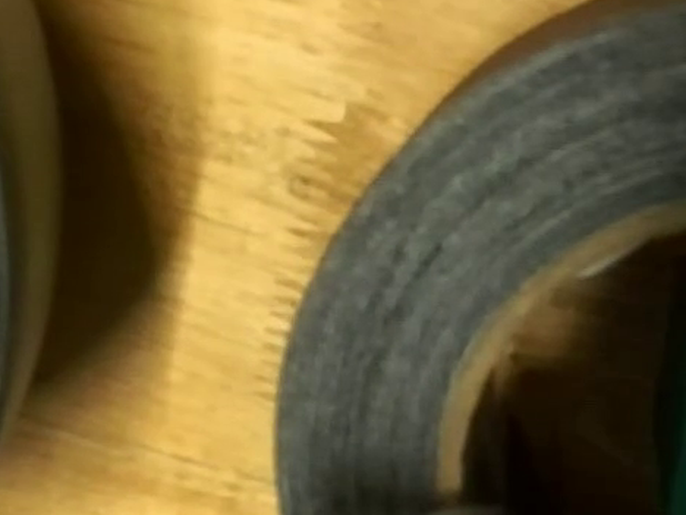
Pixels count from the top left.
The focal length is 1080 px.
How long would a straight line from pixel column 589, row 464 to pixel column 69, row 305 be in metres? No need to be exact. Use a full sentence.

The Euclidean distance from pixel column 589, row 464 to pixel column 69, row 305 measures 0.10 m.

Checking: how far is pixel column 160, row 414 from my camera right now in metres? No need to be exact. Use a full sentence.

Pixel column 160, row 414 is at a depth of 0.21 m.

Tell me which of pixel column 13, row 496 and pixel column 314, row 154 sits nearer to the lens. Use a full sentence.

Comparing how far pixel column 13, row 496 and pixel column 314, row 154 are from the camera, the nearer is pixel column 314, row 154.

How far is pixel column 69, row 305 from where the picture was taken in metres? No need to be exact. Use a full sentence.

Seen from the camera, pixel column 69, row 305 lies at a depth of 0.20 m.

How far does the camera sit from pixel column 589, row 464 in metres? No need to be exact. Use a full sentence.

From where the picture was taken, pixel column 589, row 464 is about 0.19 m away.

I'd like to know the distance between pixel column 314, row 154 and pixel column 160, row 414. Report lengths in metres. No need to be exact. Use a full sentence.

The direct distance between pixel column 314, row 154 and pixel column 160, row 414 works out to 0.06 m.

So how far away from us is pixel column 96, row 178 in this picture in metres? No need to be exact. Use a full sentence.

Pixel column 96, row 178 appears at a camera distance of 0.20 m.

Range to pixel column 188, row 93 in metres? No need to be exact. Use a full sentence.

The camera is separated from pixel column 188, row 93 by 0.19 m.

